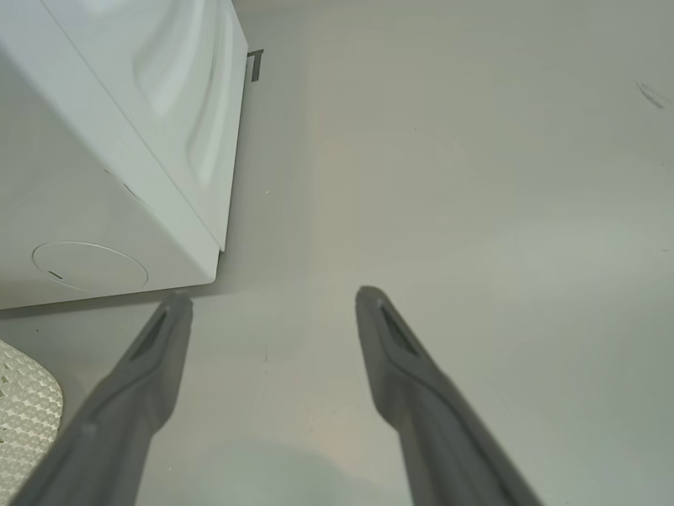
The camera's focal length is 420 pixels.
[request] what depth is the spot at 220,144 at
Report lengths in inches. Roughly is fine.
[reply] approx. 19 in
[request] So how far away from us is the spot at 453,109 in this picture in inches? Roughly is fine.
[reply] approx. 20 in
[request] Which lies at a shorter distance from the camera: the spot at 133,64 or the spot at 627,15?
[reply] the spot at 133,64
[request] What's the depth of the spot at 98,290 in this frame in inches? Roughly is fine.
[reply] approx. 16 in
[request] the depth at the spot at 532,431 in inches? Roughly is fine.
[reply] approx. 13 in
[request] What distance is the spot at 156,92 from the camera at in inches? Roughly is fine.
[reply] approx. 14 in
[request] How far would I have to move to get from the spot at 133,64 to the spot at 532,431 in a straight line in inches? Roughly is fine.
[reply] approx. 17 in
